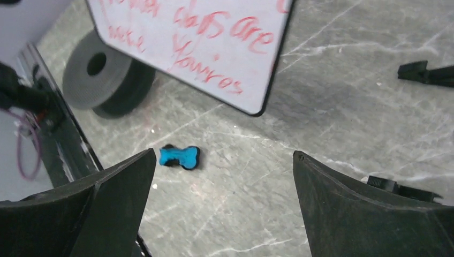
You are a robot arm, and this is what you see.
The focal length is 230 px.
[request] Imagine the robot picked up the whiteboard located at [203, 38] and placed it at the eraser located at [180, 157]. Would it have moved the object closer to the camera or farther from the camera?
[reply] farther
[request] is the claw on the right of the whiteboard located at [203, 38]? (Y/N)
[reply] Y
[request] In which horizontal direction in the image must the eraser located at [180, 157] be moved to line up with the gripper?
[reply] right
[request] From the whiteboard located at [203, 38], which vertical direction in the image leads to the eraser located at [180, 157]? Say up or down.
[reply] down
